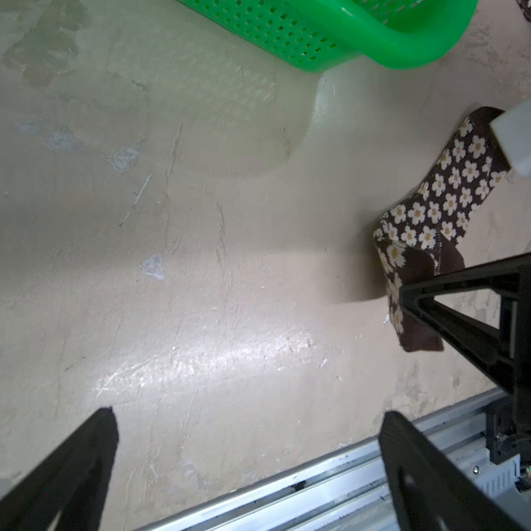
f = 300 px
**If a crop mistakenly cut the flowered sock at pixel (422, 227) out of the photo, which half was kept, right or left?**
left

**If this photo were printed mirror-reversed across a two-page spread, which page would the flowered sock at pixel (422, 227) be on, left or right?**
left

